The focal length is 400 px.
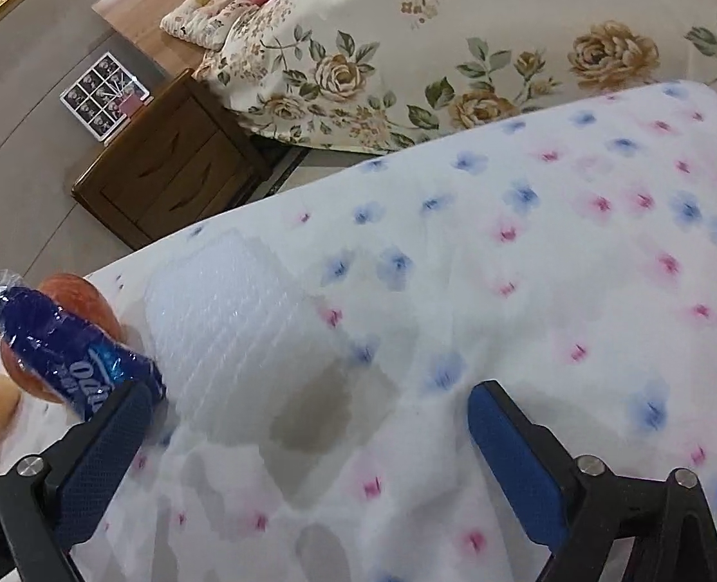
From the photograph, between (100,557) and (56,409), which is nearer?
(100,557)

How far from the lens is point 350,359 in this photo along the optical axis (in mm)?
152

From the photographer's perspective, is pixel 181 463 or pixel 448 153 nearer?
pixel 181 463

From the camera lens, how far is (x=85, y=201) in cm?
91.6

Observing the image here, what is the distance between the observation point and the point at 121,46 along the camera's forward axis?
3.447 feet

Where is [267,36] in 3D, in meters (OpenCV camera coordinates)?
(-0.218, -0.660, 0.855)

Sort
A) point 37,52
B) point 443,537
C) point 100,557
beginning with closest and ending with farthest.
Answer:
point 443,537
point 100,557
point 37,52

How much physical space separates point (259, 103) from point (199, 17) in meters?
0.473

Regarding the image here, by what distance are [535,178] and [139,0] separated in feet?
5.073

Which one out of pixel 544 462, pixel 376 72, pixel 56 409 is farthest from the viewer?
pixel 376 72

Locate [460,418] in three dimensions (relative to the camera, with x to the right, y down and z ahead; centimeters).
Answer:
(3.3, 4.0, 11.8)

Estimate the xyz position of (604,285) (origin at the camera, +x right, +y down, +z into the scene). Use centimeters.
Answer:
(8.4, -0.1, 11.6)

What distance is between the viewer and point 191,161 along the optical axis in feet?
3.614

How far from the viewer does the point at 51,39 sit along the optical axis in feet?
2.890

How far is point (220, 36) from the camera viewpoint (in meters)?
1.058

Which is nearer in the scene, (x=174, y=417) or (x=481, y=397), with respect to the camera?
(x=481, y=397)

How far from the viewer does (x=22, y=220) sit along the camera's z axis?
101.6cm

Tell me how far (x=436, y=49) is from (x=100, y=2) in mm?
1228

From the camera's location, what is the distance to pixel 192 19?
3.418 feet

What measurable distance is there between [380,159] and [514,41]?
0.532 metres

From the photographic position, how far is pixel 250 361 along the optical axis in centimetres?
12.3

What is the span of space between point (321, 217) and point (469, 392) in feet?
0.413

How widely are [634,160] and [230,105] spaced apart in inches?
47.60
